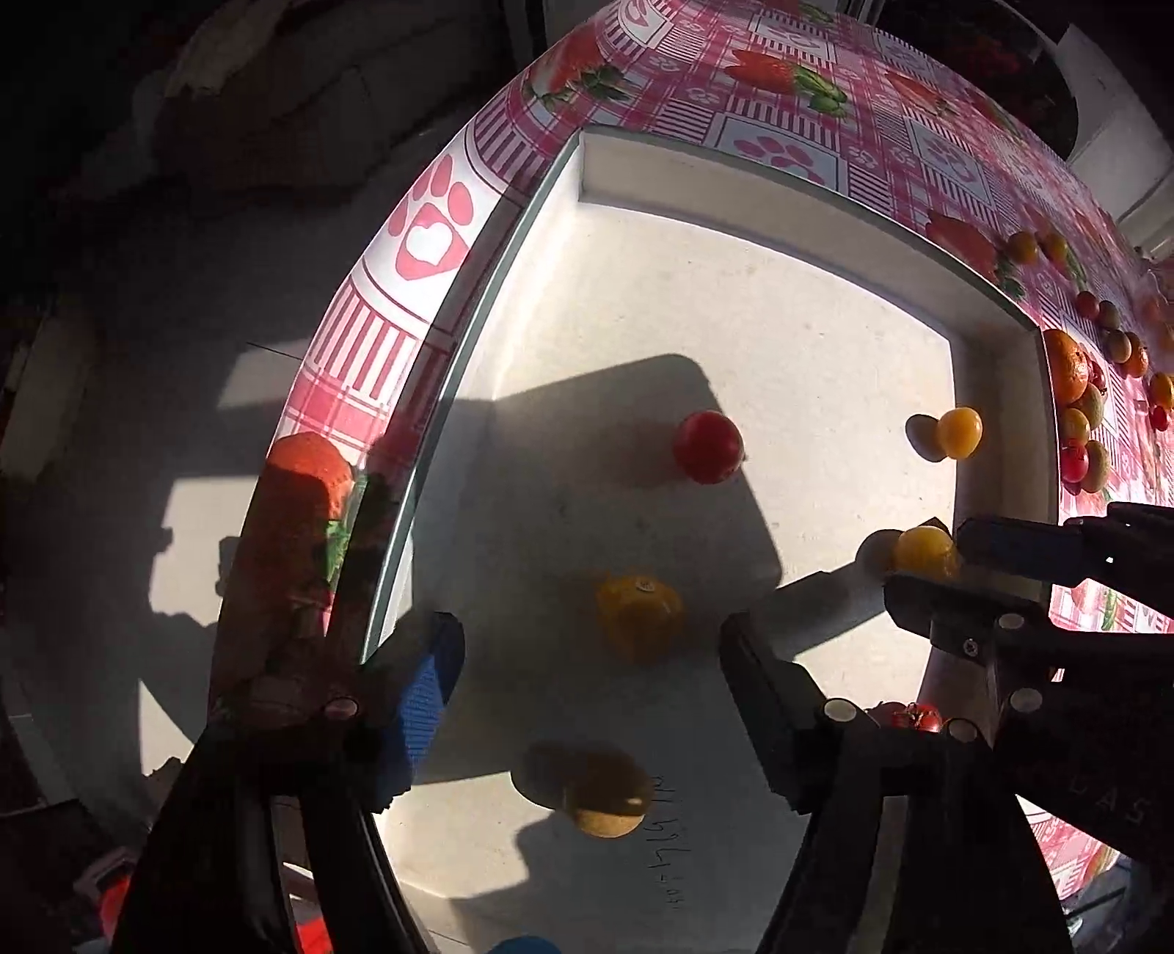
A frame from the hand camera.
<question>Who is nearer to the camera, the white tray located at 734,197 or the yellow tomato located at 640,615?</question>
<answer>The yellow tomato is closest.</answer>
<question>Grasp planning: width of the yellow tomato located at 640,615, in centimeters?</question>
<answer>The yellow tomato located at 640,615: about 2.3 cm.</answer>
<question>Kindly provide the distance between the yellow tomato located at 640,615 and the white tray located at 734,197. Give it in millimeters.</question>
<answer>Roughly 151 mm in a straight line.</answer>
